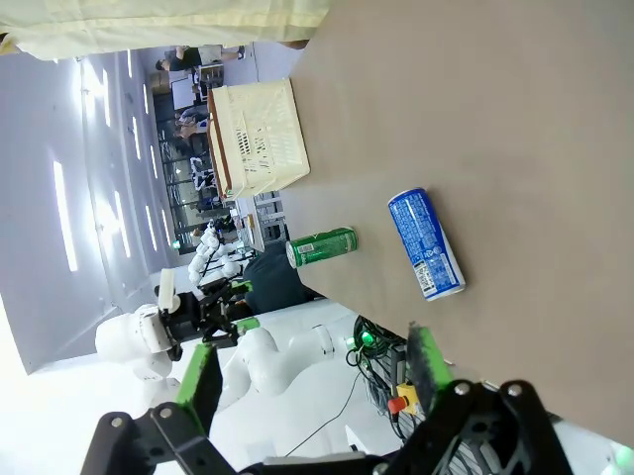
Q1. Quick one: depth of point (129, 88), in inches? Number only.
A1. 189.2

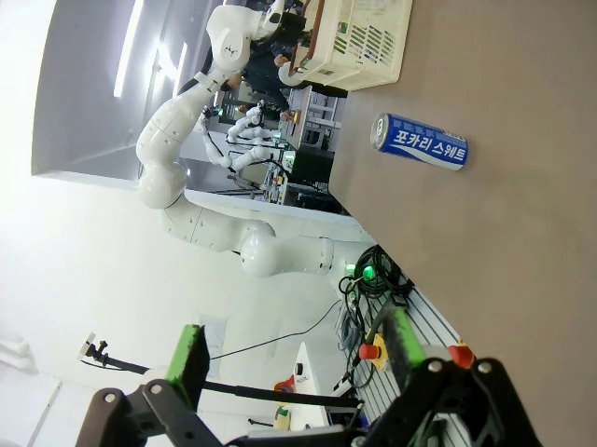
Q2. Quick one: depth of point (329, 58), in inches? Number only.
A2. 24.2

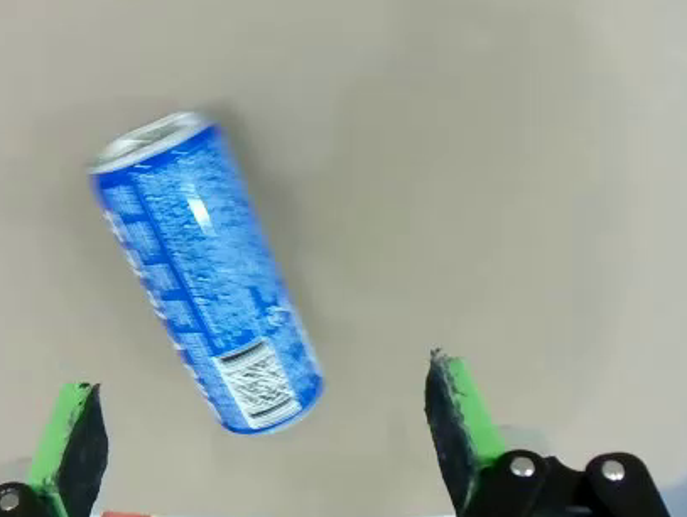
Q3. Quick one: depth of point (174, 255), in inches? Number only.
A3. 8.4

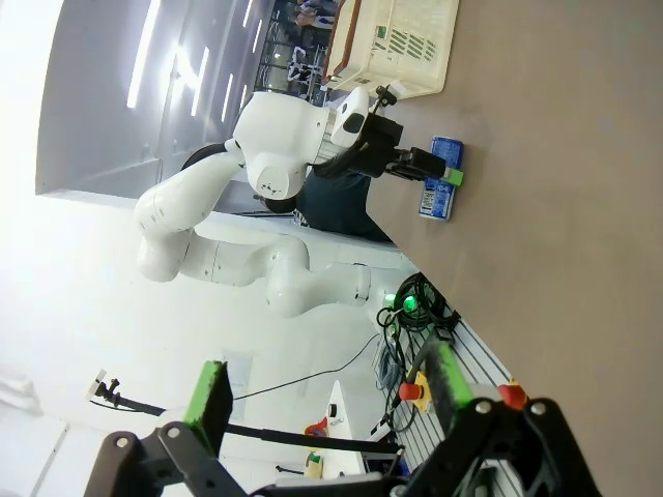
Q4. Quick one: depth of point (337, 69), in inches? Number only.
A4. 28.0

